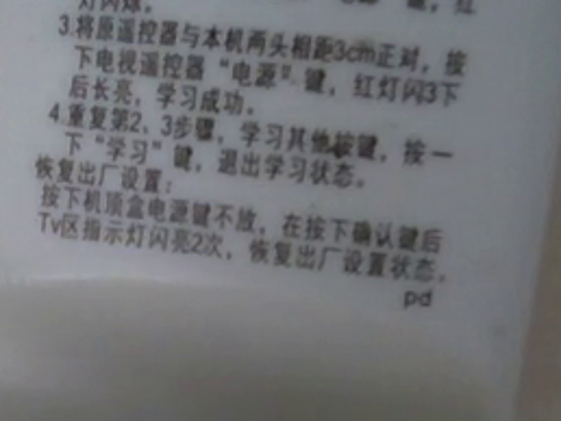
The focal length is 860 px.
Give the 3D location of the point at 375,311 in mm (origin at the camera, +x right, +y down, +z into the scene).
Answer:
(7, 8, 66)

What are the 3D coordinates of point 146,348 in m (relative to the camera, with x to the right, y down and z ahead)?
(-0.010, 0.011, 0.065)

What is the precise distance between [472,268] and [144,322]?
0.082 ft

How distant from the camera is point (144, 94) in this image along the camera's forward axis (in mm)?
65

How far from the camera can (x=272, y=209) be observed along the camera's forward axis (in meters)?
0.07

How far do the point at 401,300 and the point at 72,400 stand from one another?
2.6cm

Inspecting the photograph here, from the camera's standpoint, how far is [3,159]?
2.58 inches

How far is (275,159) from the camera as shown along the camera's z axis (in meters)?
0.07

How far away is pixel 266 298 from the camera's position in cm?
6.5

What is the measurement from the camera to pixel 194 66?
0.07 m

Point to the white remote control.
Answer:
(255, 276)

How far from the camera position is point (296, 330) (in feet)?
0.21

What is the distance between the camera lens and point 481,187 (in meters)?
0.07

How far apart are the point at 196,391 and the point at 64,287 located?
0.01 metres
